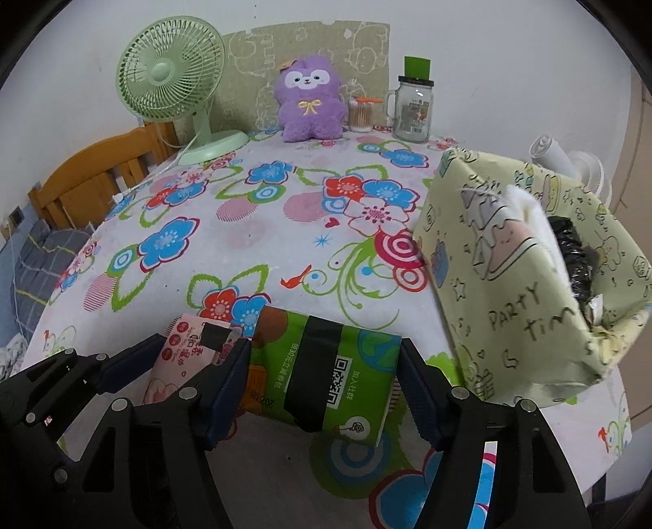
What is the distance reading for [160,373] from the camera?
120mm

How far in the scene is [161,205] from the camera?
31.6cm

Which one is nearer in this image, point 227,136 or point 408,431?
point 408,431

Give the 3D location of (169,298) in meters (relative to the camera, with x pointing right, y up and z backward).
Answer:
(-0.139, -0.017, -0.195)

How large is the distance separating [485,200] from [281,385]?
131 millimetres

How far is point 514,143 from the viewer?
505 mm

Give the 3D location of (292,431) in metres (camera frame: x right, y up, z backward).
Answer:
(-0.018, -0.088, -0.125)

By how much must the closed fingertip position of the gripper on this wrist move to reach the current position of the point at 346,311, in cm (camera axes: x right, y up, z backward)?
(1.5, 1.3, -5.1)

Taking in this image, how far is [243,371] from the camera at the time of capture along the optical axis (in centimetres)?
10.0

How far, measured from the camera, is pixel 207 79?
0.955 feet

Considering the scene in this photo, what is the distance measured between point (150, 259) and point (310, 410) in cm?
24.5

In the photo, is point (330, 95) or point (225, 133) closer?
point (330, 95)

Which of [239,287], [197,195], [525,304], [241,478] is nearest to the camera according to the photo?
[525,304]

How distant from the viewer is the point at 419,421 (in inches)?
3.04

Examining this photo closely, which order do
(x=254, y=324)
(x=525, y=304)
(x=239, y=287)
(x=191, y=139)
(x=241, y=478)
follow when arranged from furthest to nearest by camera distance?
(x=191, y=139), (x=239, y=287), (x=254, y=324), (x=241, y=478), (x=525, y=304)

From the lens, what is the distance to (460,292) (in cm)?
13.7

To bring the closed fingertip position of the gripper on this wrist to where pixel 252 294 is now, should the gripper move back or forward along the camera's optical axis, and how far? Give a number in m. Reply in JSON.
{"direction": "forward", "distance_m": 0.065}

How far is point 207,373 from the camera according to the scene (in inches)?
3.29

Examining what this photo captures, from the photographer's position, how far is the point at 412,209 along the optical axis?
0.863ft

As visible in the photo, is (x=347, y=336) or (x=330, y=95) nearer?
(x=347, y=336)

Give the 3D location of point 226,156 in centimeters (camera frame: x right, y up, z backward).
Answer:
(-19.1, 24.2, -42.6)

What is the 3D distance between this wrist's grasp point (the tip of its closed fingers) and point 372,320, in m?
0.056

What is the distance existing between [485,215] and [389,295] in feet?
0.324

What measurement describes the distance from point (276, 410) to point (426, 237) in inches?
6.22

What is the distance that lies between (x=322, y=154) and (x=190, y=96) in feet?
0.877

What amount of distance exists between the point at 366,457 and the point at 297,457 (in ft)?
0.126

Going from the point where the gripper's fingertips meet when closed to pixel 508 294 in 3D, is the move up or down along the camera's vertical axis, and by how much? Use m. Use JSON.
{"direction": "up", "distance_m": 0.030}
